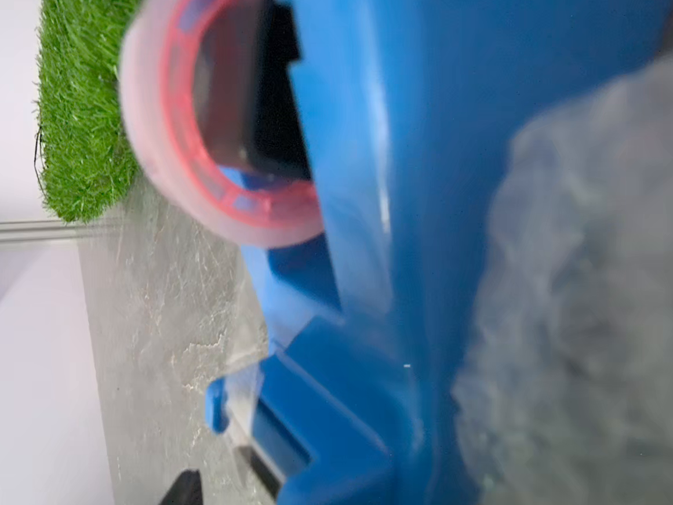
**Tell me if the spot at pixel (216, 337) is farther away than the spot at pixel (179, 272). (yes/no)**
No

**How far away does the spot at pixel (246, 403) sit from the point where this was shot?**
Around 0.075 m

**What is the Euclidean distance between the spot at pixel (34, 378) and the spot at pixel (179, 272)?**
Around 0.662 m

